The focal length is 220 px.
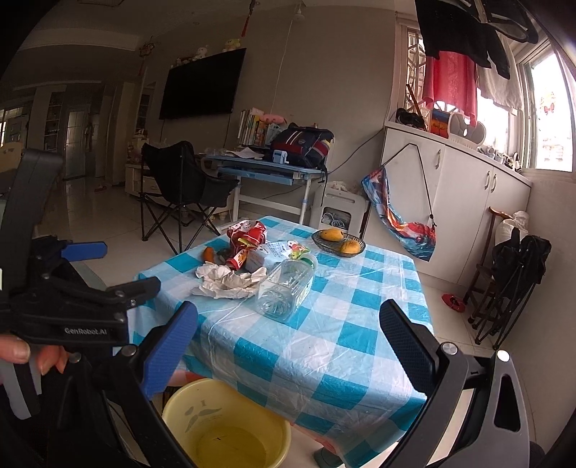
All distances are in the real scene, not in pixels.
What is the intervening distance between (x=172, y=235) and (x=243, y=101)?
130.8 cm

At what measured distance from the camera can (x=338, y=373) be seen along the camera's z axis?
0.21m

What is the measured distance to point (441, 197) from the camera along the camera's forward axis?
1.12 m

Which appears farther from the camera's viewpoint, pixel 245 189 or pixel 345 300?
pixel 245 189

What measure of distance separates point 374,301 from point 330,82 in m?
1.67

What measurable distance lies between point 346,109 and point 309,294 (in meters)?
1.53

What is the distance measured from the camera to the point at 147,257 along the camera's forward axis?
1.12 metres

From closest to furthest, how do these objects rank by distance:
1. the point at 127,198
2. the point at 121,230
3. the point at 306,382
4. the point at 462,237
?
the point at 306,382, the point at 462,237, the point at 121,230, the point at 127,198

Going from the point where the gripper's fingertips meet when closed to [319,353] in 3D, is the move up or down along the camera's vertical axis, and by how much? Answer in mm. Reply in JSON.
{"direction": "down", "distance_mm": 98}

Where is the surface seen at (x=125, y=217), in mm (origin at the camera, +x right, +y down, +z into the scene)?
(-1508, -225, 1639)

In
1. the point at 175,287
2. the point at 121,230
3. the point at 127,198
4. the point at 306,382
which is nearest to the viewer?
the point at 306,382

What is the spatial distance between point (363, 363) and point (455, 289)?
148.8 cm

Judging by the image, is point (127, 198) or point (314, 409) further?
point (127, 198)

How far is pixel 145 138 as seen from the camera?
230.1 centimetres

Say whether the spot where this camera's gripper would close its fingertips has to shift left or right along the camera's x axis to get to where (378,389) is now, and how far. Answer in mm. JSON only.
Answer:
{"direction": "right", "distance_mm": 99}

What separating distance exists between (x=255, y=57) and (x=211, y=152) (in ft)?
3.55

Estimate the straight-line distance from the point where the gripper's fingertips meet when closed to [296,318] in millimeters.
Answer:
190

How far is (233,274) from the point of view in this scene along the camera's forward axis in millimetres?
300

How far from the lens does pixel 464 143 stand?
1135 millimetres

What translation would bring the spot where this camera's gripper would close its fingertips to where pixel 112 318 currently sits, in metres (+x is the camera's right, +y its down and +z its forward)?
(-0.090, 0.003, -0.049)

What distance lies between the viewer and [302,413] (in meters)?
0.24

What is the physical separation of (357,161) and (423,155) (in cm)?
50.3

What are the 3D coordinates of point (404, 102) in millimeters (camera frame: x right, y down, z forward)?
(948, -1128, 1354)

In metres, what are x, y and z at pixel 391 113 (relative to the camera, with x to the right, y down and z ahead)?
(0.759, -0.944, 1.300)

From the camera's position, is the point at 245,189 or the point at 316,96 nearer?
the point at 316,96

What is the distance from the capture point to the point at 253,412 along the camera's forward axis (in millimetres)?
368

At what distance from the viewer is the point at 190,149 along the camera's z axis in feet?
3.17
